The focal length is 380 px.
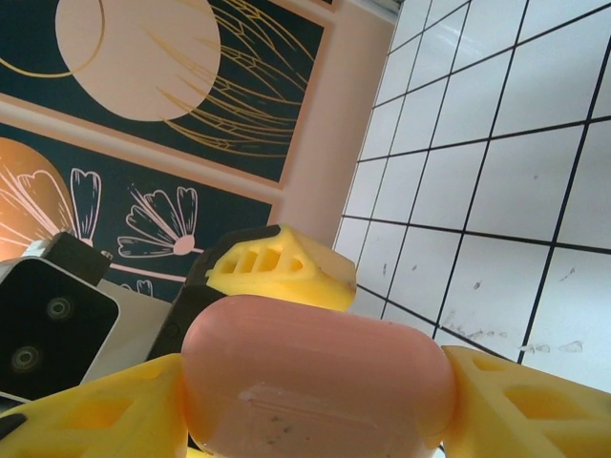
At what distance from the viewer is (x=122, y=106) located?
2.035 ft

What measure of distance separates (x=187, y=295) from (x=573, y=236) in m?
0.281

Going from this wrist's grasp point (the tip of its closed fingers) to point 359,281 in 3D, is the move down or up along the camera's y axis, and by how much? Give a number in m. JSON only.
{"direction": "down", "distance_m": 0.038}

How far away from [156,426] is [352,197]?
601 millimetres

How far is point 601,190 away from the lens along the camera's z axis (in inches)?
10.64

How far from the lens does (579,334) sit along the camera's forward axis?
259 mm

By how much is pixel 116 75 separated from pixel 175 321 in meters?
0.598

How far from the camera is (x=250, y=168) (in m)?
0.692

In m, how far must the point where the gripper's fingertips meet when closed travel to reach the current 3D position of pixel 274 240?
0.058

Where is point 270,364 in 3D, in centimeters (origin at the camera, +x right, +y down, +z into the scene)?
(-0.7, 2.5, 7.3)

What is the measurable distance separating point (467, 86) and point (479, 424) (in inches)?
17.99

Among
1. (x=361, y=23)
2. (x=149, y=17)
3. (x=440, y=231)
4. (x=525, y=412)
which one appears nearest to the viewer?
(x=525, y=412)

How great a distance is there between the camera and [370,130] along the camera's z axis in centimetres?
65.8

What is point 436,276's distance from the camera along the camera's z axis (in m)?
0.408

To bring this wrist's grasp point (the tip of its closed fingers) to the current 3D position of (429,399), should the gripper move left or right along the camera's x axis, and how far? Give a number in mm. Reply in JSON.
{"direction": "right", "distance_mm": 22}

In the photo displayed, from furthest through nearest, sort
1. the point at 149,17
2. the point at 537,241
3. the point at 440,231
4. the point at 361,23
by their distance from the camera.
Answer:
the point at 361,23, the point at 149,17, the point at 440,231, the point at 537,241

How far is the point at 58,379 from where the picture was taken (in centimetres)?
12.8

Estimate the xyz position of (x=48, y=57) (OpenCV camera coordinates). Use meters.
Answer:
(-0.401, -0.273, 0.582)

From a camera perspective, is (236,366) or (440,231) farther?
(440,231)

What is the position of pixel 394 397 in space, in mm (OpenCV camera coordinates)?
(17, 31, 72)

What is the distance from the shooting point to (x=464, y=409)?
0.075 m

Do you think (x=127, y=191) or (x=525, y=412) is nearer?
(x=525, y=412)

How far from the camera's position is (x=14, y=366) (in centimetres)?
12.0

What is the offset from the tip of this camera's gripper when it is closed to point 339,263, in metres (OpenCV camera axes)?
(0.009, -0.024, 0.034)

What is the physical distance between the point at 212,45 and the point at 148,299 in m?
0.609

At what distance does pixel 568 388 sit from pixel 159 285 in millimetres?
671
